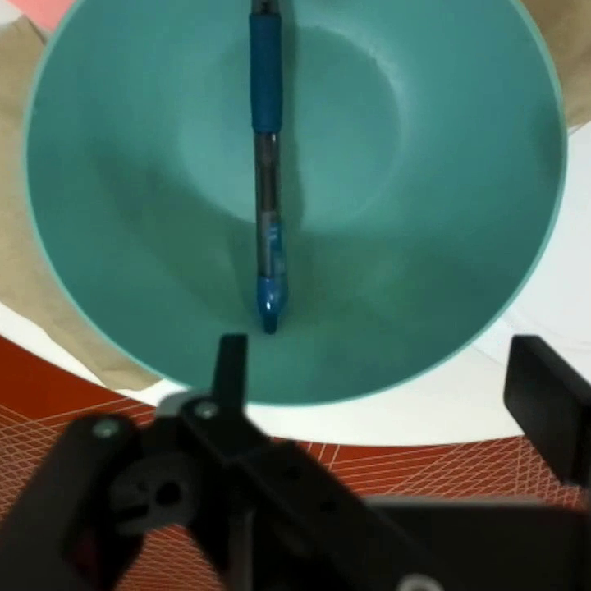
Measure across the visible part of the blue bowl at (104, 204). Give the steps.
Real span ≈ 16.6 cm
Opposite edges: (29, 202), (560, 202)
Span in the image = 560 - 29 = 531 px
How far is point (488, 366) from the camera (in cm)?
31.6
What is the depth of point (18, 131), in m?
0.245
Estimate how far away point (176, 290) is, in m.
0.251
